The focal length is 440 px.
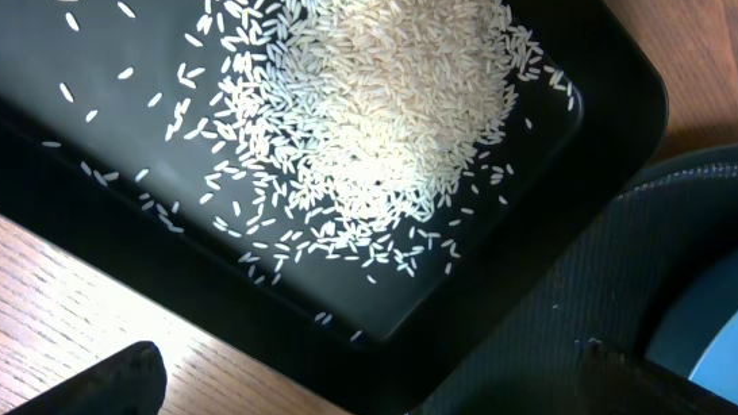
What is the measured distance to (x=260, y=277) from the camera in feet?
0.670

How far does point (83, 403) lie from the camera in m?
0.069

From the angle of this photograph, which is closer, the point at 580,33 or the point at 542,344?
the point at 580,33

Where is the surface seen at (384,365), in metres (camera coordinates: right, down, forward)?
(0.008, 0.080, 0.222)

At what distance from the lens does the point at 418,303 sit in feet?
0.738

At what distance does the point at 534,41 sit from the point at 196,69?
14.4 centimetres

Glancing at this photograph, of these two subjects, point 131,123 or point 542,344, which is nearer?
point 131,123

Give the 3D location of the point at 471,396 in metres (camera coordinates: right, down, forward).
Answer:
(0.058, 0.108, 0.250)

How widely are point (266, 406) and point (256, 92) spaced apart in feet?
0.527

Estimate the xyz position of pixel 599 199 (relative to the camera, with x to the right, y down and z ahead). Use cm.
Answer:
(10.0, -0.4, 19.0)

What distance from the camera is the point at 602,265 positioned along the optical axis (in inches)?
9.44

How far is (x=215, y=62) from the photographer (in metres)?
0.173

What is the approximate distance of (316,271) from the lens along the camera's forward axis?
8.22 inches

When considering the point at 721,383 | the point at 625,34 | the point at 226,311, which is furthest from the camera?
the point at 721,383

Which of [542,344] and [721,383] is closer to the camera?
[542,344]

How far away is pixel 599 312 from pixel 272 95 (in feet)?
0.702

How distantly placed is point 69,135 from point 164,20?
59 mm

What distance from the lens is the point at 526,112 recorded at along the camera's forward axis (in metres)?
0.204

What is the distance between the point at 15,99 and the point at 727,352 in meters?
0.403

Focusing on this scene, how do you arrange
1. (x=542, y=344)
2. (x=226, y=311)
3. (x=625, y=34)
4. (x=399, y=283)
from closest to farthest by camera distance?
(x=625, y=34)
(x=226, y=311)
(x=399, y=283)
(x=542, y=344)

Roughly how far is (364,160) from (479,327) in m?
0.092

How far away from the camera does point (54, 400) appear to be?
0.066 m

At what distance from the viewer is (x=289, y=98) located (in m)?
0.182
